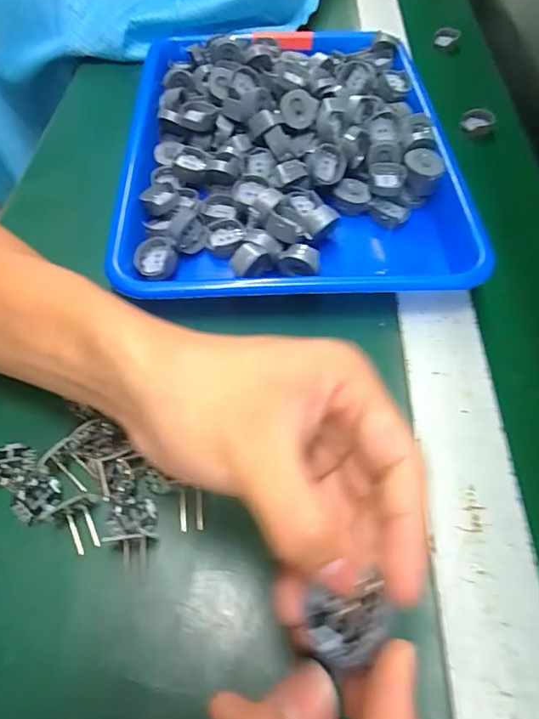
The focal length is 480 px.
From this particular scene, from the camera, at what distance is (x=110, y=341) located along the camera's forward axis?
19.1 cm

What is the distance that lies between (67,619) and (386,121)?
372mm

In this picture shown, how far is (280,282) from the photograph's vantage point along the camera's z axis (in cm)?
29.6

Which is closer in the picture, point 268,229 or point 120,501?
point 120,501

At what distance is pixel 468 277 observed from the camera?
298 mm

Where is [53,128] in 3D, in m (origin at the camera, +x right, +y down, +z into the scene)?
(-0.236, -0.253, 0.505)

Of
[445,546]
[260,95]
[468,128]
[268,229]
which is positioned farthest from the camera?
[468,128]

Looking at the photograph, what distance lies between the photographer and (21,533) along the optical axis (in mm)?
243

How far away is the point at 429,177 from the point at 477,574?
0.831 ft

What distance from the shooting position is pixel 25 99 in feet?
1.792

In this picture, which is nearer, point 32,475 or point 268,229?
point 32,475

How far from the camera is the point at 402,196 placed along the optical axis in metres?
0.350

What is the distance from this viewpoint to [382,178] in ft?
1.132

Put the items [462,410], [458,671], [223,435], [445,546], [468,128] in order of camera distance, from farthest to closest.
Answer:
[468,128] → [462,410] → [445,546] → [458,671] → [223,435]

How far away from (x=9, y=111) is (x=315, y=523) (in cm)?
65.8

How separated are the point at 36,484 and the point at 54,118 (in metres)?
0.420

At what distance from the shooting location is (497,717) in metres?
0.212

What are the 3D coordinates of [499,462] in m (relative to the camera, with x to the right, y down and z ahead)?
(0.123, 0.055, 0.268)

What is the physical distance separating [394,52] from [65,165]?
0.369m

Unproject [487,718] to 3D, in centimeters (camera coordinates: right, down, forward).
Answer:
(8.9, 14.6, 21.2)

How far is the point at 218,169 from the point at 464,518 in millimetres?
271

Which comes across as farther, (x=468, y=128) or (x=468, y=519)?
(x=468, y=128)

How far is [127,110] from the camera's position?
0.505m
